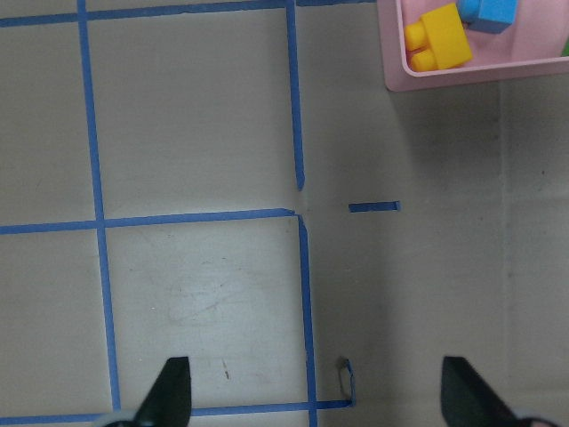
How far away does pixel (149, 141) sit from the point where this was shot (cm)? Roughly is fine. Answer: 48 cm
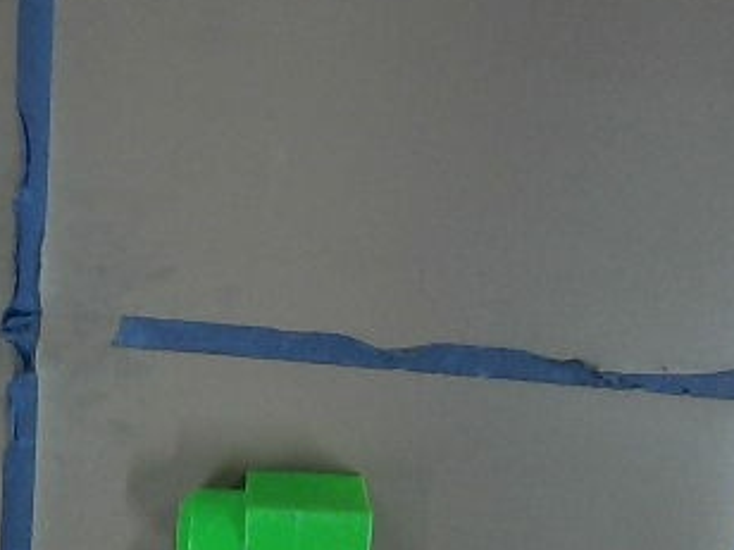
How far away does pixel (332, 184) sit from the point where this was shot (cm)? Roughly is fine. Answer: 33 cm
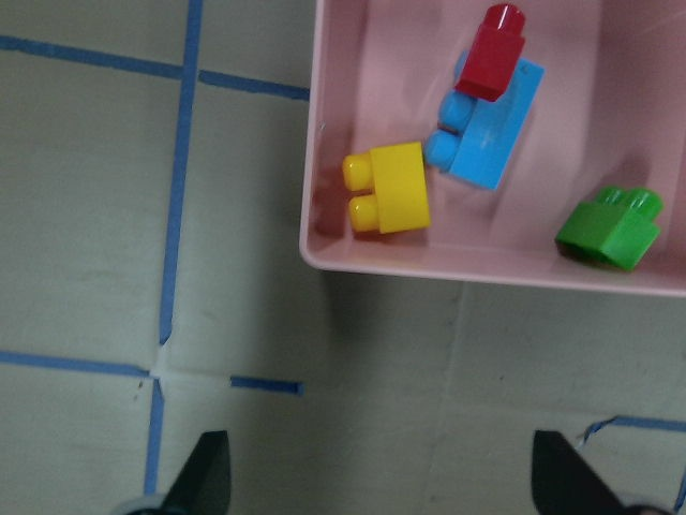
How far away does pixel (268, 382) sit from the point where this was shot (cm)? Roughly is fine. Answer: 43 cm
